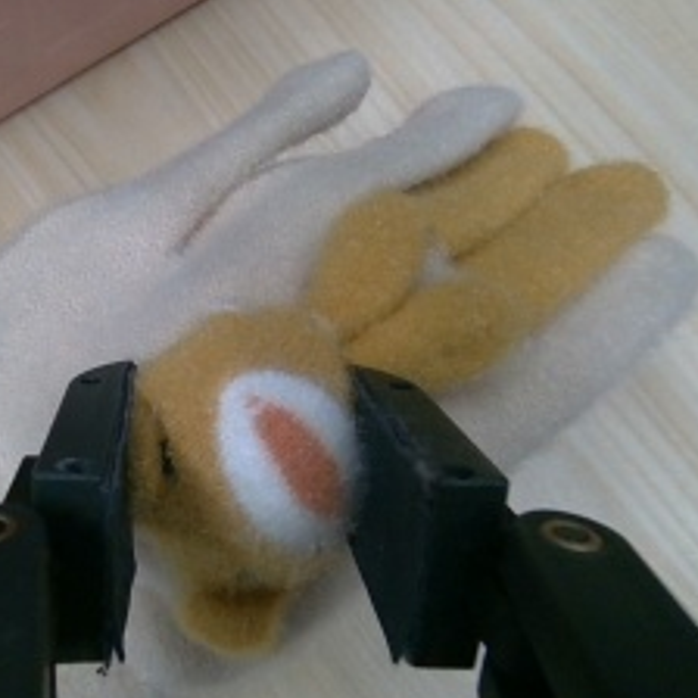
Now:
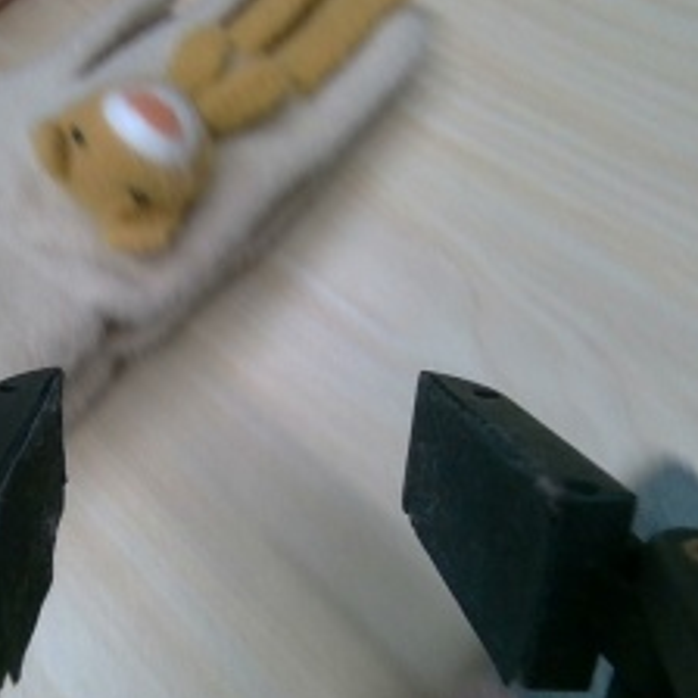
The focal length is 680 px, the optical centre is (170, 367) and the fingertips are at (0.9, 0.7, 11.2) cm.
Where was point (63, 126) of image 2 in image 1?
[148, 420]
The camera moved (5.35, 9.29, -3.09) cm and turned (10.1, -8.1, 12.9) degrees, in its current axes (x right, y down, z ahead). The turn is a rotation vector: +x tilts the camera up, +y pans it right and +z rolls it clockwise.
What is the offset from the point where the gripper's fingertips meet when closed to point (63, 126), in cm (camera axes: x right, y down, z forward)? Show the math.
In image 1: (148, 420)
Lens distortion: small
With the camera's turn undone = (148, 420) rotated by (-10.1, 8.1, -12.9) degrees = (271, 536)
Shift in y = 536 - 126 = 410 px
Pixels from centre = 536 - 367 = 169 px
Depth = (focal length · move down - pixels from centre · move ahead) / shift = (680 · 9.29 - 169 · (-3.09)) / 410 = (6317.2 - (-522.21)) / 410 = 6839.41 / 410 = 16.7 cm
Right of the camera = (x - centre x) · depth / focal length = (63 - 170) · 16.7 / 680 = -2.6 cm
Down from the camera = (y - centre y) · depth / focal length = (126 - 367) · 16.7 / 680 = -5.9 cm
Offset = (right, down, depth) - fingertips = (-2.6, -5.9, 16.7) - (0.9, 0.7, 11.2) = (-3.5, -6.6, 5.5) cm
Between the fingers? no
